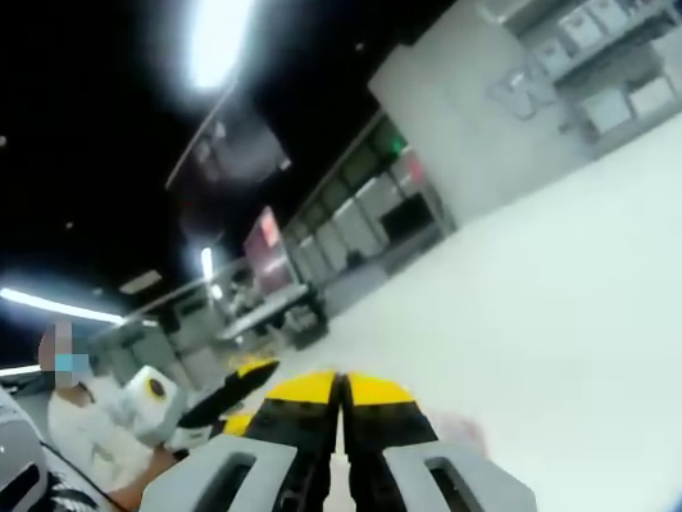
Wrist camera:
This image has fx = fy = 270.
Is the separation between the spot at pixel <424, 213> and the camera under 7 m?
Yes.
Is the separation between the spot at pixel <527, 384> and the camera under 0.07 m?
No.
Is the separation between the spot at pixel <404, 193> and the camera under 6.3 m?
Yes.
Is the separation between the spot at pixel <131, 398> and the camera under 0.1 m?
No.
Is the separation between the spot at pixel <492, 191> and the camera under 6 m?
Yes.
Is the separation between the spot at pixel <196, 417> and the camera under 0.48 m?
Yes.
